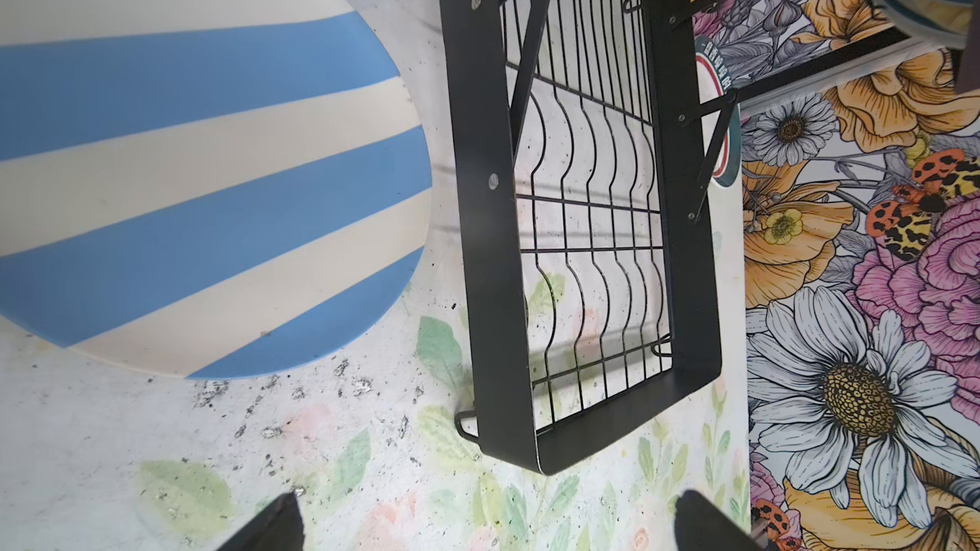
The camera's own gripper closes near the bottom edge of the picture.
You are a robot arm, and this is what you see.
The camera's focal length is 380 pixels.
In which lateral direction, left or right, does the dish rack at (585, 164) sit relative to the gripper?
right
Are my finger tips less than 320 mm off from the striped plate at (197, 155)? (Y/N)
Y
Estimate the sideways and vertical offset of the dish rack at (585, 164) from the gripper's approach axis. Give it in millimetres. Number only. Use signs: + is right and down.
(92, -34)
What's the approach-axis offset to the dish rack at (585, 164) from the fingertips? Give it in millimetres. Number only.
308
